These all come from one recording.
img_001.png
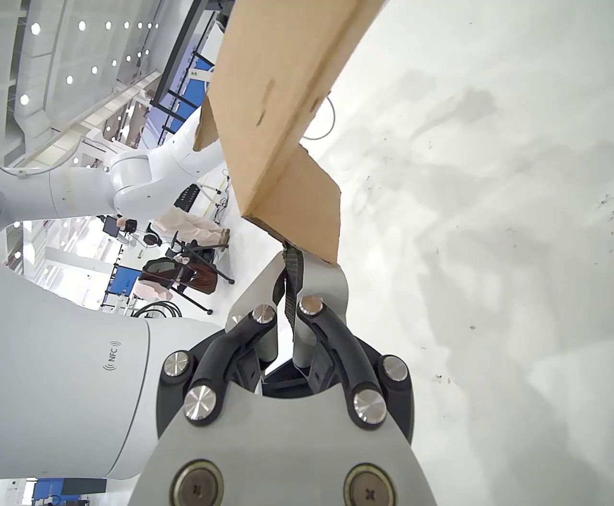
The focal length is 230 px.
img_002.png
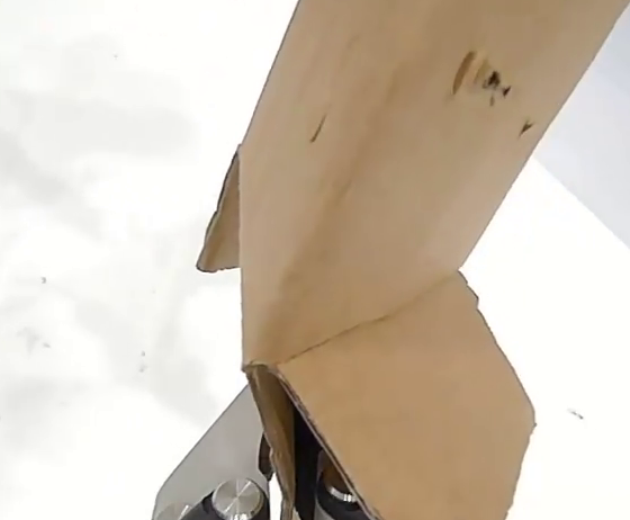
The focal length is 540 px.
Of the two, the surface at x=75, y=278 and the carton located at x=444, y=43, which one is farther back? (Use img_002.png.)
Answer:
The surface at x=75, y=278
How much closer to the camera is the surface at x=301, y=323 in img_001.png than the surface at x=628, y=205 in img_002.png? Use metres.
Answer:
1.407 m
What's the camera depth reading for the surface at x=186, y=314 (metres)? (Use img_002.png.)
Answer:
0.326 m
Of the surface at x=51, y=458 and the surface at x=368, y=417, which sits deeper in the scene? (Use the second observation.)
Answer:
The surface at x=51, y=458
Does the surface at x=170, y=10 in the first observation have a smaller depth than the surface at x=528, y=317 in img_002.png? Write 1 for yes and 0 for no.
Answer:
0
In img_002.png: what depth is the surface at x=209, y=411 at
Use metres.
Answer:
0.290 m
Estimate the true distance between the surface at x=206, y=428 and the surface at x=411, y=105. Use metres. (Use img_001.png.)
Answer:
0.437 m
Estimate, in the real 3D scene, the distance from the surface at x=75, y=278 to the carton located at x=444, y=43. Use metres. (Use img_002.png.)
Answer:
0.307 m
